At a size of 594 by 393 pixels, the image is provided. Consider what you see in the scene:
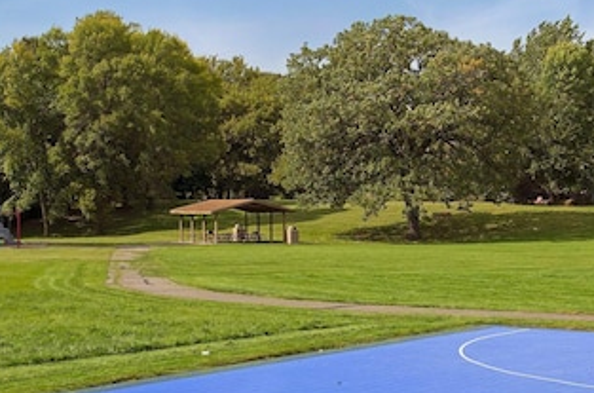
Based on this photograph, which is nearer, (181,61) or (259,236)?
(259,236)

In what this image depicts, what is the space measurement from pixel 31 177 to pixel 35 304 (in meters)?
47.6

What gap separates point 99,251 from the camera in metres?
45.3

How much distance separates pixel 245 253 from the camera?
132 feet

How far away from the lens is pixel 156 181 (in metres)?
72.2

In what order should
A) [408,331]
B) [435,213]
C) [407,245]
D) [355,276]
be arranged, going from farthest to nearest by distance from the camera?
1. [435,213]
2. [407,245]
3. [355,276]
4. [408,331]

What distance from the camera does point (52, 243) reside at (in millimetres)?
57746

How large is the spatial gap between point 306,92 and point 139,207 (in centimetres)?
2130

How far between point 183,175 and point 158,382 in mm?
67882

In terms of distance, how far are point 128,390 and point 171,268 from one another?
19.9 metres

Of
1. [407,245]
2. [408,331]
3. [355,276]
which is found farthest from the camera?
[407,245]

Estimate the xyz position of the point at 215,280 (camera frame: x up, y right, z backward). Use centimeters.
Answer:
(-198, -193, -2750)

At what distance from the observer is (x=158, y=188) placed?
75.3 m

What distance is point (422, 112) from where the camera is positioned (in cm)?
5594

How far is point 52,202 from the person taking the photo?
6890cm

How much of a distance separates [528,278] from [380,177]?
29591 mm

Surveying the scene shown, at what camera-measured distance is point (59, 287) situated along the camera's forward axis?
25.8 meters

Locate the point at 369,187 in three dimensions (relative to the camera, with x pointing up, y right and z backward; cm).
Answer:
(46, 351, -5618)

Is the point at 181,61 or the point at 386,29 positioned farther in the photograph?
the point at 181,61

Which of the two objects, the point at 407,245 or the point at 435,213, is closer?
the point at 407,245

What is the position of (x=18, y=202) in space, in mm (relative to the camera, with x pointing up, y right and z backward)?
(-341, -16214, -68029)

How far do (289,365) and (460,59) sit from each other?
45777 millimetres

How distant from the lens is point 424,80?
189ft
